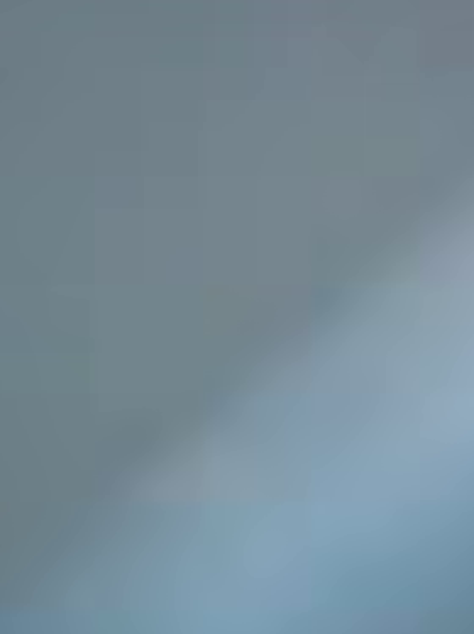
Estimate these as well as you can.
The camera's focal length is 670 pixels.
Depth to point x=49, y=60, please. [millimeters] Number only.
106
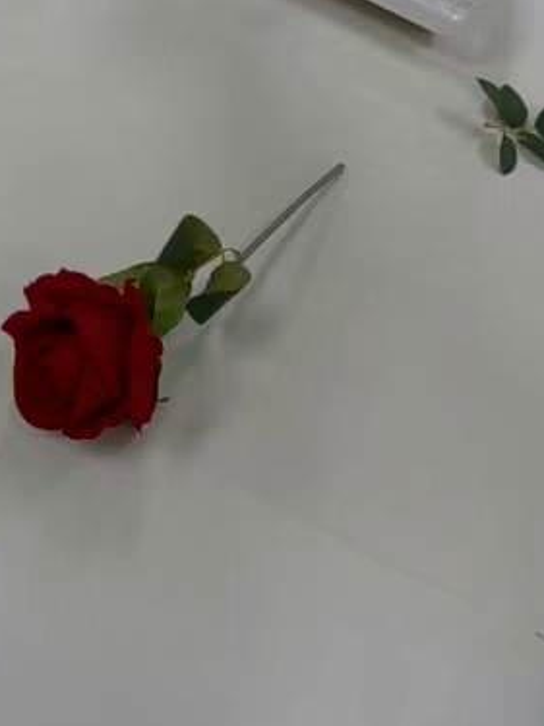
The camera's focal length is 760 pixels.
Depth to point x=128, y=18, please. [millimeters] Number only.
589
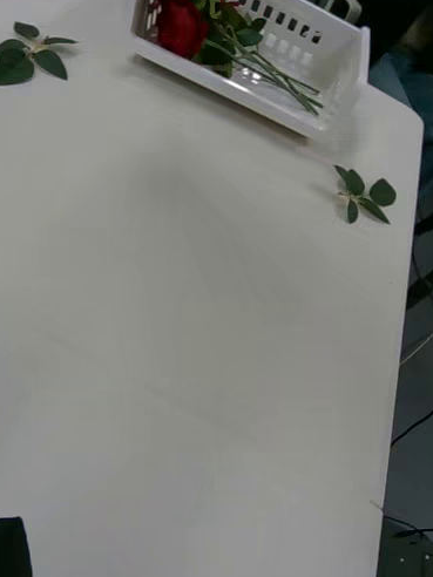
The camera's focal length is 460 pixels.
Depth to point x=188, y=493, please. [millimeters] Number only.
360
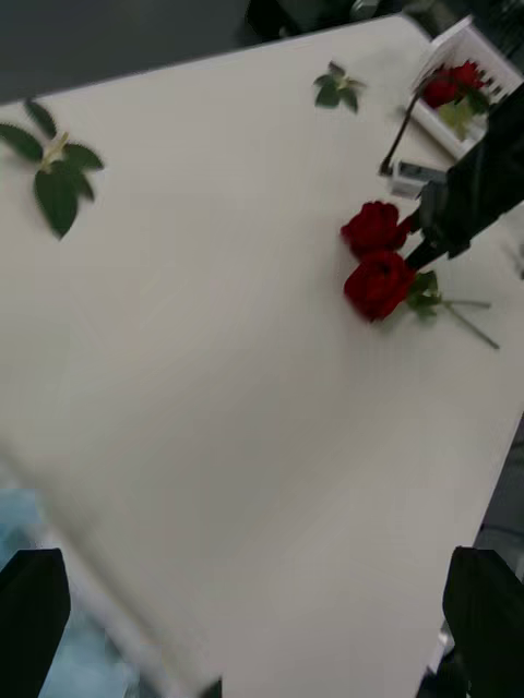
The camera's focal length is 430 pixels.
Depth to point x=57, y=81, please. [millimeters] Number only.
1634
